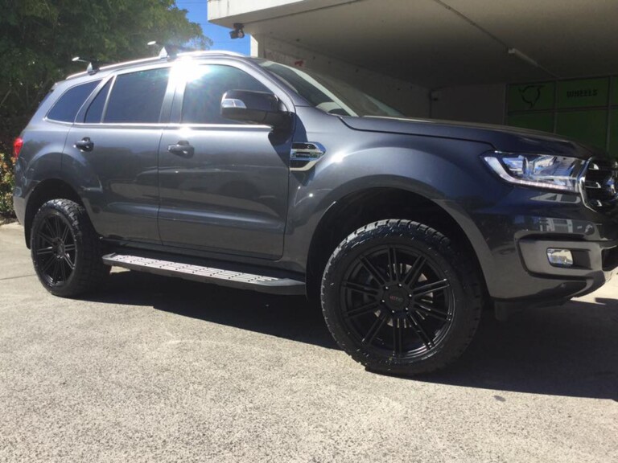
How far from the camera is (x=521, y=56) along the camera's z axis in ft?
31.7

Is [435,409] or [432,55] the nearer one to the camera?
[435,409]

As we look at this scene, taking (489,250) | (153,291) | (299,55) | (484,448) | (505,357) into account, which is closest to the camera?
(484,448)

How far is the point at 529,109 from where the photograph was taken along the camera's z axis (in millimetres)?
12914

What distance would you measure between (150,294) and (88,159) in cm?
137

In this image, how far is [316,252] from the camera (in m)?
3.32

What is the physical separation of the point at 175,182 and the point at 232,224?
1.98 feet

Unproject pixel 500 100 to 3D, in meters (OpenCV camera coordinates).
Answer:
(4.71, -3.22, 13.04)

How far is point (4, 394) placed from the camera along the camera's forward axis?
2.83 meters

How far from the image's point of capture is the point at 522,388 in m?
2.90

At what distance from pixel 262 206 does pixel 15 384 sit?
1736 mm

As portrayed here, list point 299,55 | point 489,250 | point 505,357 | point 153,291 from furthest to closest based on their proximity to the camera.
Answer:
point 299,55 > point 153,291 > point 505,357 > point 489,250

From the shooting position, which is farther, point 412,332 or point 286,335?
point 286,335

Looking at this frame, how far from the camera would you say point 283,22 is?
7516mm

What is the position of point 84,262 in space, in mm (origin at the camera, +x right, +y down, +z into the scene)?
(-1871, 258, 4402)

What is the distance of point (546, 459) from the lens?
2.21 m

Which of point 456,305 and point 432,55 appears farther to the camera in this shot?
point 432,55

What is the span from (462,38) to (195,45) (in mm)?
12237

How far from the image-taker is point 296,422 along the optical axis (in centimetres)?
252

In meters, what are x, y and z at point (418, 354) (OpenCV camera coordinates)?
(0.61, 0.69, 2.96)

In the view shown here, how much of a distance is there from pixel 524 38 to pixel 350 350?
23.7ft

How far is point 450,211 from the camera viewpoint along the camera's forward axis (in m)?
2.79

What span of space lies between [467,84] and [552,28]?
534 cm
